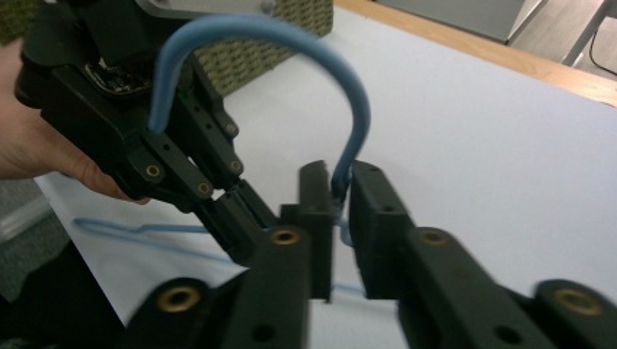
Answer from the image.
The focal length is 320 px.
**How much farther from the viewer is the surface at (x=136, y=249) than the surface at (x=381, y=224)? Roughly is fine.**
approx. 189 millimetres

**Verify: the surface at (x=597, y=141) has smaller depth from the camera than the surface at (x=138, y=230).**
no

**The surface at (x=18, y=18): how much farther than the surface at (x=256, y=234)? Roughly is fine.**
approx. 144 millimetres

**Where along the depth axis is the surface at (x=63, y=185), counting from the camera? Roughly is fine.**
approx. 310 millimetres

